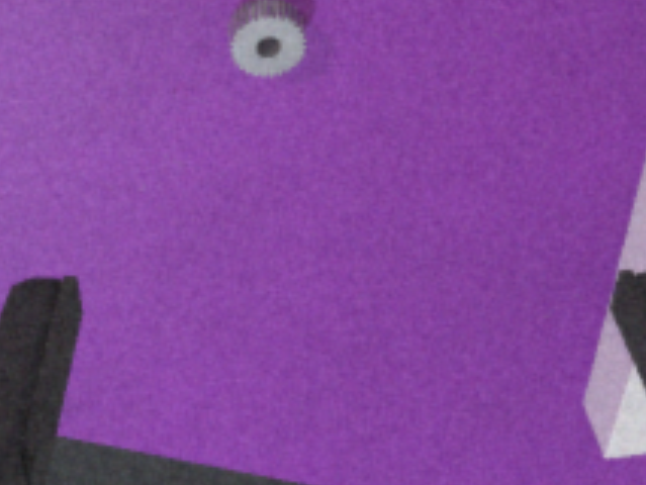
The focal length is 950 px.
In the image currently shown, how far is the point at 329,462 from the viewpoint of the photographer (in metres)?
0.450

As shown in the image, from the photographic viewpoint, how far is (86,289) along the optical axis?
332 millimetres

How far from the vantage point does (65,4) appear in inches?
9.48

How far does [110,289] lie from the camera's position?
0.334 m

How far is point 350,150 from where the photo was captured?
0.298 m

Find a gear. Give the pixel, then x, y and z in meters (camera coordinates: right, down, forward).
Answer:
(265, 37), at (-0.016, -0.057, 0.259)
